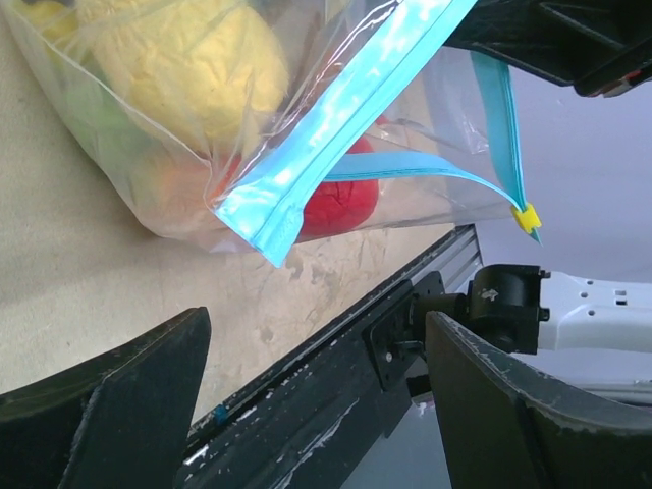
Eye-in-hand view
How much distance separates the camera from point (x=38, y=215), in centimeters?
22 cm

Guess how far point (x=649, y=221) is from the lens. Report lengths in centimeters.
60 cm

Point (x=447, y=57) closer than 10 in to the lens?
yes

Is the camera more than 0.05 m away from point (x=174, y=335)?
yes

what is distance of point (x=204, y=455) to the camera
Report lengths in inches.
11 in

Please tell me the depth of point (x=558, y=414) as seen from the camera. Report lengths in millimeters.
65 mm

